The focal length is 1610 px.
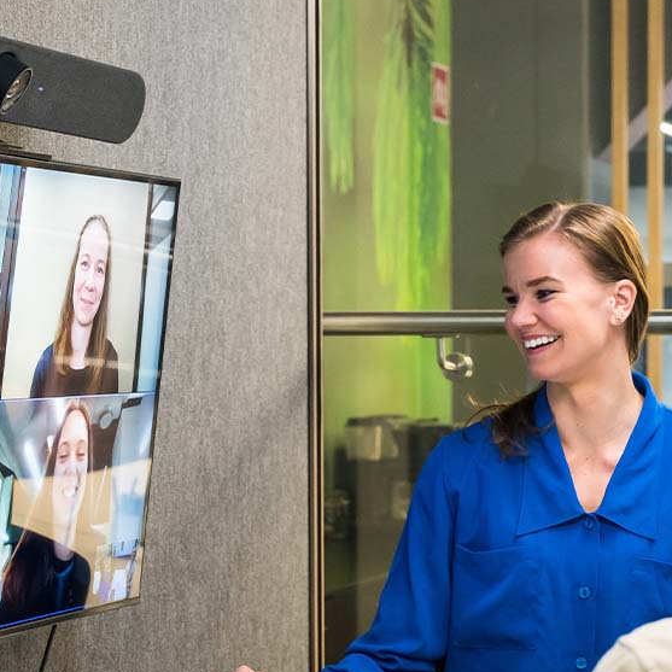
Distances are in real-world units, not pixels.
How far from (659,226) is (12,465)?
1815 millimetres

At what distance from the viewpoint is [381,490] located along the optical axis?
3751 mm

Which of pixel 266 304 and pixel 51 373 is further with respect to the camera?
pixel 266 304

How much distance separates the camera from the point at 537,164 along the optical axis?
3635 mm

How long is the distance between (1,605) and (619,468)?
3.22ft

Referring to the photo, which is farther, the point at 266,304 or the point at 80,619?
the point at 266,304

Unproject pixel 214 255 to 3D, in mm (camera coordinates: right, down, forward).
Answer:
(-241, -160, 3201)

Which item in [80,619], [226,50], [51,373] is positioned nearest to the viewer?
[51,373]

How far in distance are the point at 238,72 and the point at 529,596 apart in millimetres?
1327

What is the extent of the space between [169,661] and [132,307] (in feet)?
2.77

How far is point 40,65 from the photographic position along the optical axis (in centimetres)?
228

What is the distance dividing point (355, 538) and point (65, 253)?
1.62m

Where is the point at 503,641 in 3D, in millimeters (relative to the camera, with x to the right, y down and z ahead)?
(266, 484, 2544)

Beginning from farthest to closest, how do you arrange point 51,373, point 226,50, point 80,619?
point 226,50, point 80,619, point 51,373

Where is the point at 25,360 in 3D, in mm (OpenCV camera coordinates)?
(-427, 33, 2230)

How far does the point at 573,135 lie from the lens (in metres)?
3.61

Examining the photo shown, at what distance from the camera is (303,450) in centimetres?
367

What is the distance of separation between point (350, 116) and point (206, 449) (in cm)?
96

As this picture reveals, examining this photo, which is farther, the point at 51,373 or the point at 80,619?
the point at 80,619

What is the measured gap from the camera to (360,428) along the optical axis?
375 centimetres

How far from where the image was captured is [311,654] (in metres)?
3.71

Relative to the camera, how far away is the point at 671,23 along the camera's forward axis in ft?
11.7

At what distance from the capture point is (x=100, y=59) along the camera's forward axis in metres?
2.77
